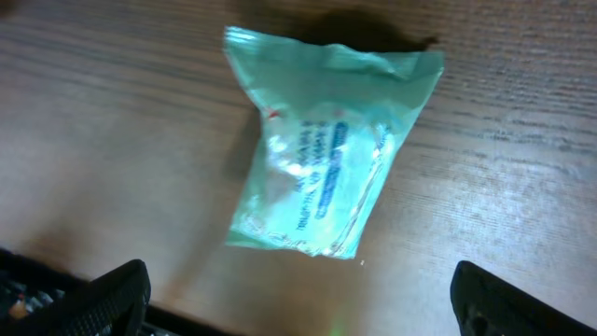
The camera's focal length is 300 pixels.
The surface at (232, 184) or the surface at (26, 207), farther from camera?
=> The surface at (26, 207).
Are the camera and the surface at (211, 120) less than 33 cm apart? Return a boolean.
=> True
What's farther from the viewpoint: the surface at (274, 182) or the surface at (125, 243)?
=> The surface at (125, 243).
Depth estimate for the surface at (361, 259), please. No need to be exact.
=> 21 cm.
